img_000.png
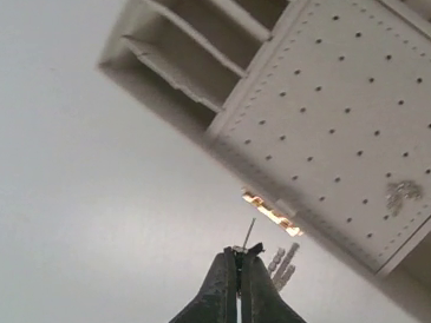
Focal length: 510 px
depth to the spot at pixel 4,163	39.8 centimeters
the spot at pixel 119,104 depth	35.1 centimeters
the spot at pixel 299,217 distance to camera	24.2 centimeters
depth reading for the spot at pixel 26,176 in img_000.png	39.4 centimeters
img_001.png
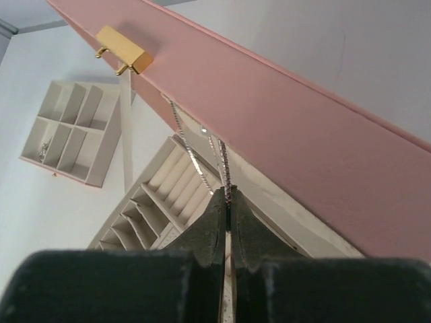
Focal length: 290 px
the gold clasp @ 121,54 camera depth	10.7 centimeters
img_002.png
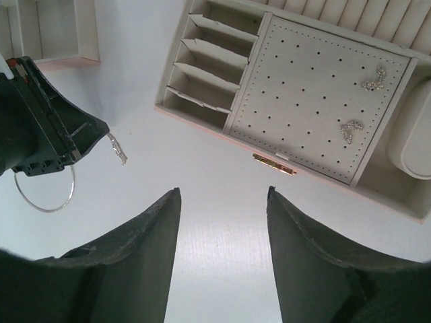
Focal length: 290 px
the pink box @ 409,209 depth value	20.4 centimeters
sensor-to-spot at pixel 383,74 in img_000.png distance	21.9 centimeters
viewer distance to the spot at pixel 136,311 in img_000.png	39.0 centimeters
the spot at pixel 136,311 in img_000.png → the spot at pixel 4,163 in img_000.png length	15.2 centimeters
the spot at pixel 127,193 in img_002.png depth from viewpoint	37.3 centimeters
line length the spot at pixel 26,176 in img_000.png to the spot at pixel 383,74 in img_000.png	28.1 centimeters
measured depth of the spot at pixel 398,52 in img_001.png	29.5 centimeters
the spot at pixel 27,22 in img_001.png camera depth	81.1 centimeters
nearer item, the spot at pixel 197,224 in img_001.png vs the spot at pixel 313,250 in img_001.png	the spot at pixel 197,224 in img_001.png
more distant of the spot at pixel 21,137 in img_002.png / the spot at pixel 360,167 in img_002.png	the spot at pixel 21,137 in img_002.png
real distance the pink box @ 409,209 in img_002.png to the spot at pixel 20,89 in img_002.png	31.2 centimeters
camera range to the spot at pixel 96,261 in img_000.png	39.1 centimeters
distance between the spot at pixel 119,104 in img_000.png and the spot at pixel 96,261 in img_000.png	12.4 centimeters
